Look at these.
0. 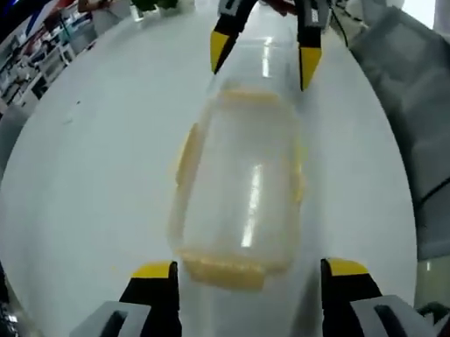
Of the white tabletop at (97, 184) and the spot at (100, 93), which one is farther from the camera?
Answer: The spot at (100, 93).
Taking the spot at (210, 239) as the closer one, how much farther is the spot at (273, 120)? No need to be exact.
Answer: 0.05m.
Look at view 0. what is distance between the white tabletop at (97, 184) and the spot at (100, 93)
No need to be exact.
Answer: 0.23m.
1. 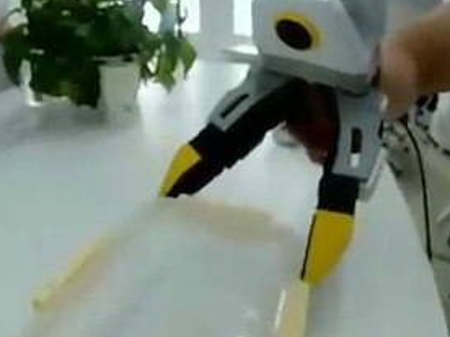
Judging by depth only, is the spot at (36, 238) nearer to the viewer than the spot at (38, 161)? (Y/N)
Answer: Y.
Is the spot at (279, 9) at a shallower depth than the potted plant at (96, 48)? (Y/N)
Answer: Y.
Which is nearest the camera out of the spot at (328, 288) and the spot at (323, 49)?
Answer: The spot at (323, 49).
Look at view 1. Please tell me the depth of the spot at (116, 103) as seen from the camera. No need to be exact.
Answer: 0.60m.
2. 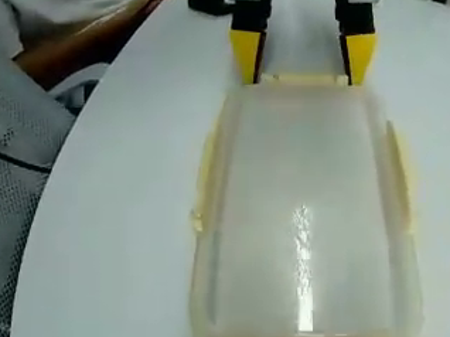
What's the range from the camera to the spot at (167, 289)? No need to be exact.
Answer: 0.15m.
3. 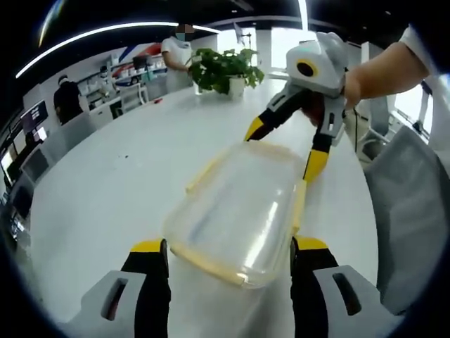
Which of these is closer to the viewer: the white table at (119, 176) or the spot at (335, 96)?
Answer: The spot at (335, 96).
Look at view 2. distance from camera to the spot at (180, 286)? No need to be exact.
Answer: 0.15m.
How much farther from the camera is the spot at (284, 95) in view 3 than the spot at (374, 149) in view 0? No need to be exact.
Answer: 0.03m.
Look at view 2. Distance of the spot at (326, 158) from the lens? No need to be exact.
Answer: 0.18m.
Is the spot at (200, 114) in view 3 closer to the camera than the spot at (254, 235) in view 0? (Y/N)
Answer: N.
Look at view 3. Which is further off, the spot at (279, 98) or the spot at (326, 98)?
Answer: The spot at (279, 98).
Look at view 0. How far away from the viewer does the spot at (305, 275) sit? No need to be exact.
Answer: 0.12m.
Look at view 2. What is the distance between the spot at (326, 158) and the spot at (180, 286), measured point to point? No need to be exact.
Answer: 0.11m.
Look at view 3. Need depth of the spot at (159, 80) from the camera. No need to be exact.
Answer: 2.04m.
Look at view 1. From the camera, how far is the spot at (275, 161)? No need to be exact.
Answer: 0.51m.
